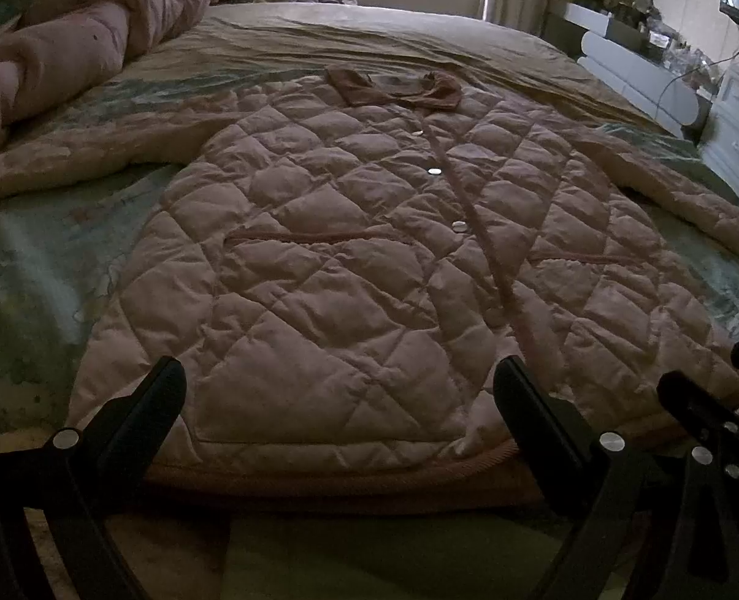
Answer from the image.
> Tell me the distance between the pink quilted coat near (351, 248) and the spot at (433, 556).
0.205 m.
> Tell me how far into the scene the spot at (259, 314) sits, measured from the camera.
0.209 m.
> how far apart the rolled pink quilt near (50, 52) and the spot at (388, 92)
0.705 m.
